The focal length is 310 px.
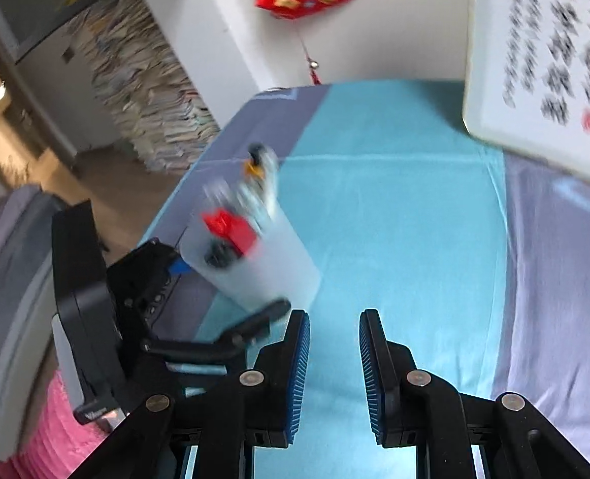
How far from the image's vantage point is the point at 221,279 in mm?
189

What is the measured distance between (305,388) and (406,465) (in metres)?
0.093

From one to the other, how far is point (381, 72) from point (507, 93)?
43.7cm

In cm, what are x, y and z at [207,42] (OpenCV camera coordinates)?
(-23.8, -49.3, 65.8)

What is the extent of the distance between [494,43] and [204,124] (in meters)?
1.073

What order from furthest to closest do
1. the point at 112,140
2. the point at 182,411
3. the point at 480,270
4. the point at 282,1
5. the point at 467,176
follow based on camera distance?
the point at 112,140, the point at 282,1, the point at 467,176, the point at 480,270, the point at 182,411

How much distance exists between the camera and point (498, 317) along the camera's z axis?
0.604 ft

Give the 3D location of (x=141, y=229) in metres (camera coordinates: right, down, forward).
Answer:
(-0.761, -0.047, 1.413)

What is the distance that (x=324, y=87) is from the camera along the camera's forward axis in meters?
0.468

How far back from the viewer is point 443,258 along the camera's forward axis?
0.753ft

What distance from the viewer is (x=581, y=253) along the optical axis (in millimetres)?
174

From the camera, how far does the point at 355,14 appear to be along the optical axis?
509 mm

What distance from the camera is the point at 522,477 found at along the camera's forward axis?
0.035 metres

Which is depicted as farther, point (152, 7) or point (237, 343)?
point (152, 7)

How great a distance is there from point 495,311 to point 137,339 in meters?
0.245

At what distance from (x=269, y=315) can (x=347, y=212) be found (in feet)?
0.442

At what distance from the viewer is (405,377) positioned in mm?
72

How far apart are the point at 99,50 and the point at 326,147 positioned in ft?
4.227

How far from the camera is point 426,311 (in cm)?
21.2

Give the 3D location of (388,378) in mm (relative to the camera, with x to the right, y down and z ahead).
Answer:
(23, 36, 73)

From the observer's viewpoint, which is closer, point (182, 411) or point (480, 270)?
point (182, 411)

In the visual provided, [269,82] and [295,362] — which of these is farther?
[269,82]

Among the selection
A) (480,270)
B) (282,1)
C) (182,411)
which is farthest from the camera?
(282,1)
